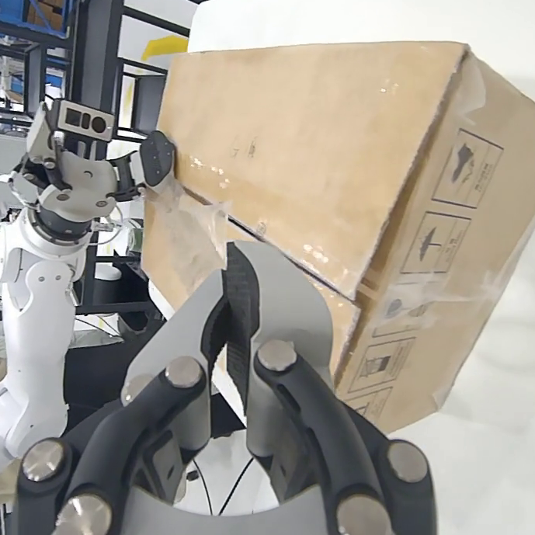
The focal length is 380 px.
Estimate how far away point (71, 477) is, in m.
0.069
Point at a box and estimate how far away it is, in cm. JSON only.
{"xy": [403, 172], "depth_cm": 17.5}
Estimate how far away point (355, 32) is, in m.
0.383
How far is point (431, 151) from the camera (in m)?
0.171
